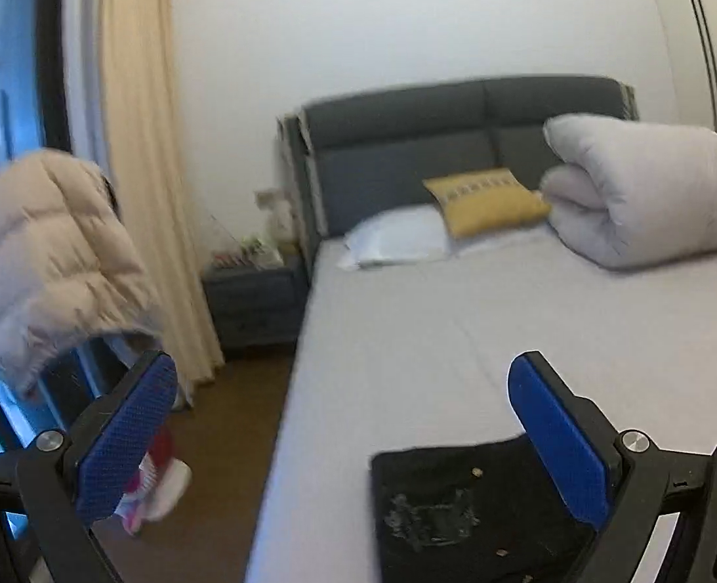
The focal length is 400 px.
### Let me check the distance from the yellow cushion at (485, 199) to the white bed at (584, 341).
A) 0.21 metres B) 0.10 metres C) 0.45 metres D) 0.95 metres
D

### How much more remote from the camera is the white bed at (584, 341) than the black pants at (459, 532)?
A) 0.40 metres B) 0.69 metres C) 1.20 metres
A

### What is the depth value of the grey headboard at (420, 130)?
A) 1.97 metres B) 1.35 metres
A

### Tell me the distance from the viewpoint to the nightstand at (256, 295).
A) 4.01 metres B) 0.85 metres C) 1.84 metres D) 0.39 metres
C

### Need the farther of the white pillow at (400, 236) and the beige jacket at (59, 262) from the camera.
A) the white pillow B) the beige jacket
A

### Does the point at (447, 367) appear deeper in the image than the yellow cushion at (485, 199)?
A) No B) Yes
A

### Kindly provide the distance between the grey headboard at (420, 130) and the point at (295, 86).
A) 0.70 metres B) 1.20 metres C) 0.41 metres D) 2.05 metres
A

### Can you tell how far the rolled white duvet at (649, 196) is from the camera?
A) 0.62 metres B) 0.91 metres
B

